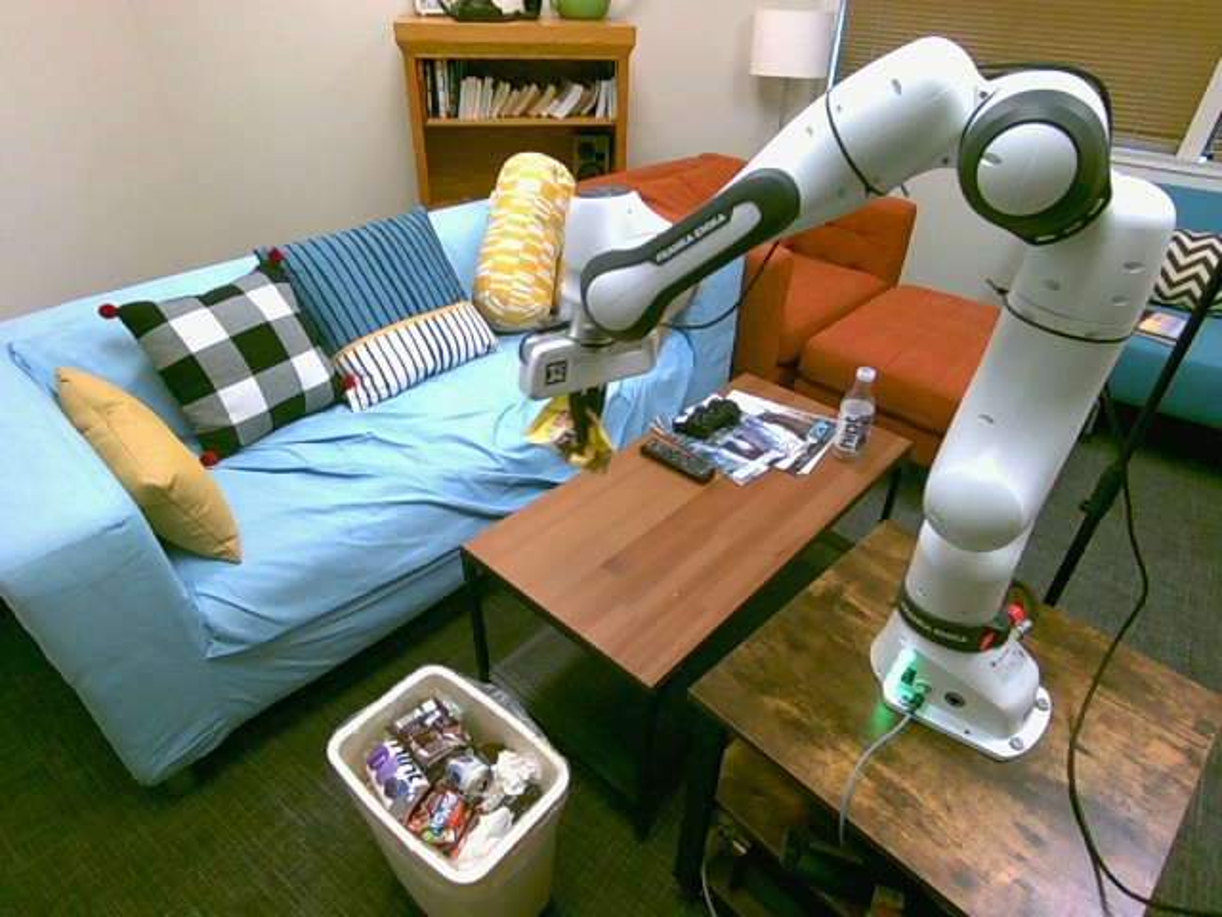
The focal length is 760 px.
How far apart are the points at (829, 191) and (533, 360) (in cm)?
39.2
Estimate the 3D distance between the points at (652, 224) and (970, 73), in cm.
34.2
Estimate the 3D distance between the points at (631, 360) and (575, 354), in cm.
9.4
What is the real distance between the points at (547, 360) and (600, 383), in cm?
10.0
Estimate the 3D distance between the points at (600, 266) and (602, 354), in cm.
20.8
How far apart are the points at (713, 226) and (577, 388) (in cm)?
32.7
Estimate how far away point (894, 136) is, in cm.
65.8
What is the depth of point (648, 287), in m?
0.773
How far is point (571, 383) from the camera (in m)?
0.979
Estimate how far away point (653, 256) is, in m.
0.759
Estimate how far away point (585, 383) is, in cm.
99.2
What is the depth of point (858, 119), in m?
0.664
